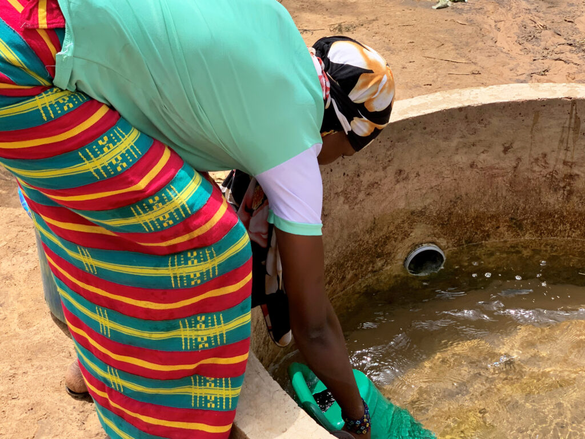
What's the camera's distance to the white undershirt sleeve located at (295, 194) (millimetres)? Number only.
2359

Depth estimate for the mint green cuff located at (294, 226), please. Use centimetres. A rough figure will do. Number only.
238

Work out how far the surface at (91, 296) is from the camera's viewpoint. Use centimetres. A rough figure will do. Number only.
246

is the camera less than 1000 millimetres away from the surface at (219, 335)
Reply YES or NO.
NO

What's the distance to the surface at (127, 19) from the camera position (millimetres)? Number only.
2112

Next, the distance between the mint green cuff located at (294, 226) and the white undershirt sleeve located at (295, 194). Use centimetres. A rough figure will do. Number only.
8

